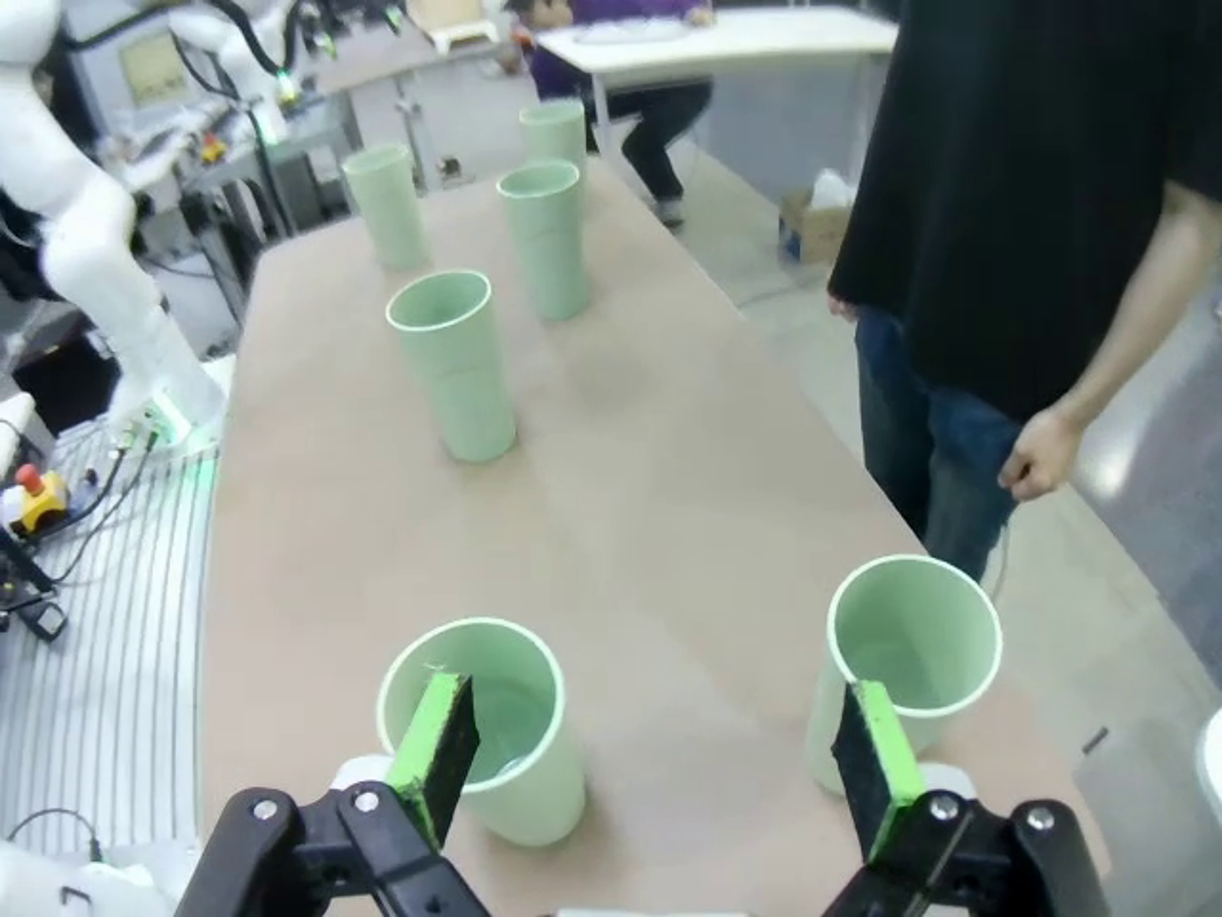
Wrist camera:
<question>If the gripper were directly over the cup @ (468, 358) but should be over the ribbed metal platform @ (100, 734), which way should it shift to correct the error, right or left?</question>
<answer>Left.</answer>
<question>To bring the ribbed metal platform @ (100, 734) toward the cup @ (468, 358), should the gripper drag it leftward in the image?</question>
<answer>No.</answer>
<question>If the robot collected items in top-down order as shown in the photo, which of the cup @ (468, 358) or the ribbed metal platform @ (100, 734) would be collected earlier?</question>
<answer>The cup.</answer>
